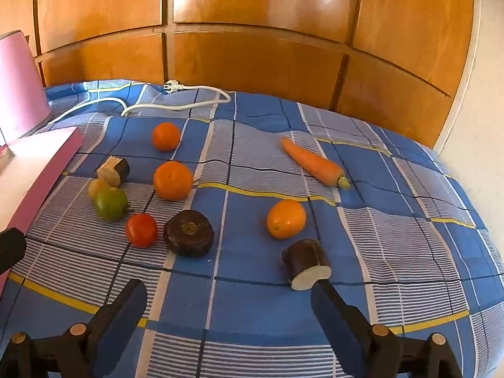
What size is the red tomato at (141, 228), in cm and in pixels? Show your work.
Actual size ≈ 2.9 cm
Opposite edges: (141, 213), (141, 247)
Apparent size = 247 - 213 = 34 px
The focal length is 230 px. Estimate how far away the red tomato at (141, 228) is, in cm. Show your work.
Distance from the camera = focal length × actual size / apparent size = 230 × 2.9 / 34 = 19.6 cm
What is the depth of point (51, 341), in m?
0.056
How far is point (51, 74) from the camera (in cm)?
40.6
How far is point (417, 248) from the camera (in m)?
0.211
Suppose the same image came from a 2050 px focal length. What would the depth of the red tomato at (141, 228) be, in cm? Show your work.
Distance from the camera = focal length × actual size / apparent size = 2050 × 2.9 / 34 = 174.9 cm
